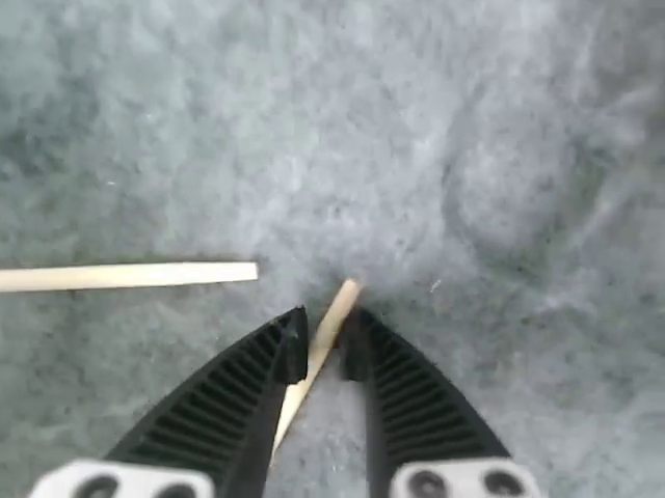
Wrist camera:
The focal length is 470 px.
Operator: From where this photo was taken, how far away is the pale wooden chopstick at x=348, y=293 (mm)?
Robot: about 129 millimetres
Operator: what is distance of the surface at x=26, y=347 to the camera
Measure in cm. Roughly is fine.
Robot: about 15 centimetres
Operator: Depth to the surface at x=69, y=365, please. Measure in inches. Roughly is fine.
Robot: about 6 inches
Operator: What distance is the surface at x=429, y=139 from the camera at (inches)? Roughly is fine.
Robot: about 5 inches
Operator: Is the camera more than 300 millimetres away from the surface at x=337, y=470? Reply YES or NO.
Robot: NO
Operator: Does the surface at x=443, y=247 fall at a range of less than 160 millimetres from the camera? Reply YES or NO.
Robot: YES
